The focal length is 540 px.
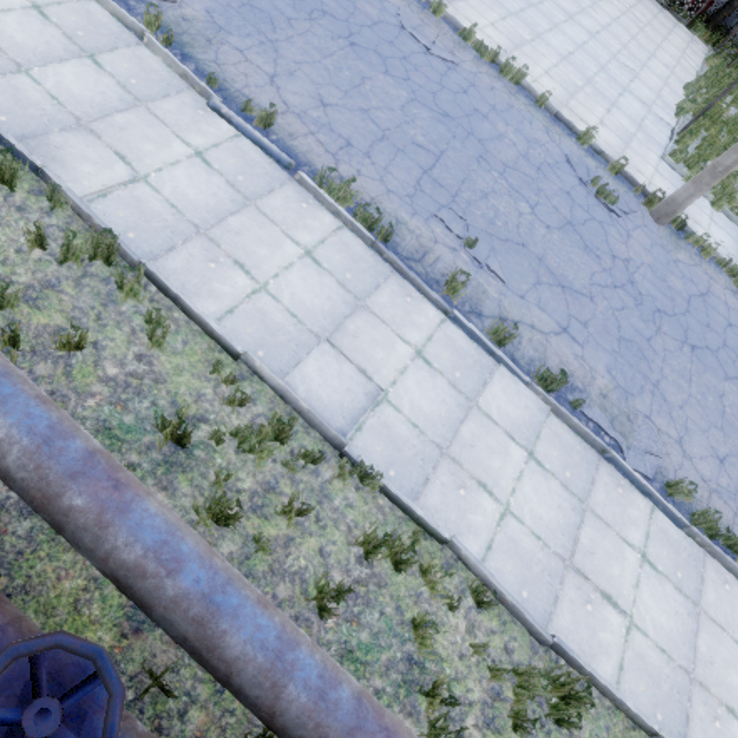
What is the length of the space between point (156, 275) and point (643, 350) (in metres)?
8.57

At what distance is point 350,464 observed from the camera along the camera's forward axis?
5410 mm

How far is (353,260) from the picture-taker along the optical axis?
7.60 meters

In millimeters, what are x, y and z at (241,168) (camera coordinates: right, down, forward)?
(-1800, -2783, 7424)

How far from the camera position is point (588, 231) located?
38.3 ft

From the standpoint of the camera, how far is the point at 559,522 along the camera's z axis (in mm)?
6952

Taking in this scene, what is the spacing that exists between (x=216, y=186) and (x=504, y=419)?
493cm

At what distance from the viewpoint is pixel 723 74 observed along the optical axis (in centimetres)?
2527

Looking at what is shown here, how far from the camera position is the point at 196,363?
5.49 meters

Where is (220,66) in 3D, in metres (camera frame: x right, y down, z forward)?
(-2.37, -4.74, 8.40)

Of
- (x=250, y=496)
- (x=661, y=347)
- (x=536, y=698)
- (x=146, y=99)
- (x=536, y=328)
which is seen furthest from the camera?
(x=661, y=347)

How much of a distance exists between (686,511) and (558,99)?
11.2m

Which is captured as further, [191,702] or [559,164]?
[559,164]

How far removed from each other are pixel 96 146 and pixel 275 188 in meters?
2.35

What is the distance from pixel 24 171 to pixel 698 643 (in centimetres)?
972

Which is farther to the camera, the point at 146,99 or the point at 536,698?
the point at 146,99

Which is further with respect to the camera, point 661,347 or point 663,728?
point 661,347

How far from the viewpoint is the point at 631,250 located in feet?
40.2

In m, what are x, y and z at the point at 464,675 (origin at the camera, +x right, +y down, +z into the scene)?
(0.91, 3.00, 5.23)

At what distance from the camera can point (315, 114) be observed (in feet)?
29.5

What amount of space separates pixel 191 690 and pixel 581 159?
13686mm

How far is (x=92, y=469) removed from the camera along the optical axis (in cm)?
324

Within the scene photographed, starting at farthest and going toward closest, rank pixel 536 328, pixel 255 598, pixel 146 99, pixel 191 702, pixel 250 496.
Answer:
pixel 536 328, pixel 146 99, pixel 250 496, pixel 191 702, pixel 255 598
